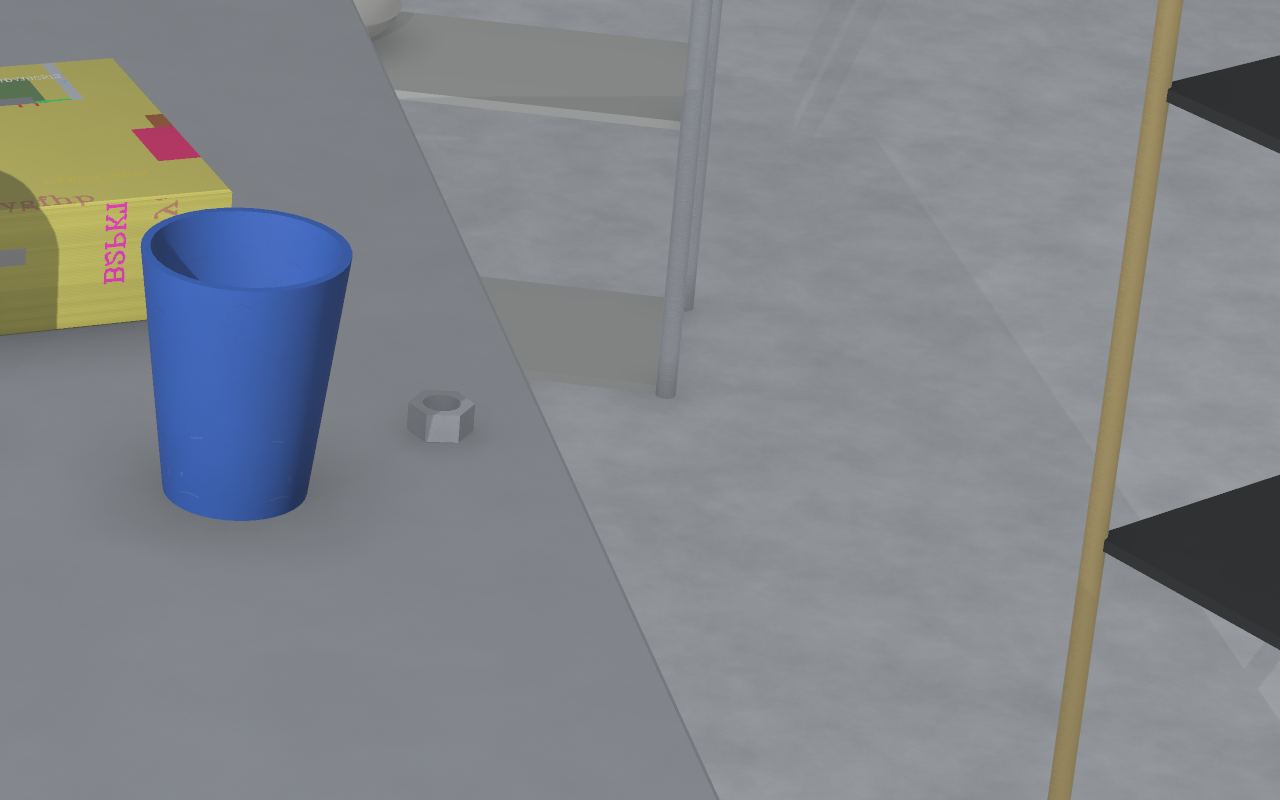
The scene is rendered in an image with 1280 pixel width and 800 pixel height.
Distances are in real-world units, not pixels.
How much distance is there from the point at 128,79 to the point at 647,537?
1.53 metres

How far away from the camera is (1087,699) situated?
298.4 centimetres

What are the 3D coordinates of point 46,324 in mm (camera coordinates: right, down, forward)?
(-203, -26, 1548)

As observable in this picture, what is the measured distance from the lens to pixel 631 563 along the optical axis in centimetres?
310.8

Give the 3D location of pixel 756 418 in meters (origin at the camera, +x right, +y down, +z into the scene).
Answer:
(0.086, 0.014, 3.337)

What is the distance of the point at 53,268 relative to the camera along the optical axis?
1.54 metres

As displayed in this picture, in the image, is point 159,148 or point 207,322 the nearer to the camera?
point 207,322

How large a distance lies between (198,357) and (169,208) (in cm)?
15.4

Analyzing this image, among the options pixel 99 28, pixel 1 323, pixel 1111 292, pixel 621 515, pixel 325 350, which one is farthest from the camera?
pixel 1111 292

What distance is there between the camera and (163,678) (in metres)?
1.34

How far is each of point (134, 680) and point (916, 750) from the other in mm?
1606

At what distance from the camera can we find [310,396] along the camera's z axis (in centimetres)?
142.5

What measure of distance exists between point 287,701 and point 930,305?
7.387 ft

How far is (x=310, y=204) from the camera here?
1674 mm

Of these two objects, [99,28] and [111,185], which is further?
[99,28]

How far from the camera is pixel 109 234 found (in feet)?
5.06

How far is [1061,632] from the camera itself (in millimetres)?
3068
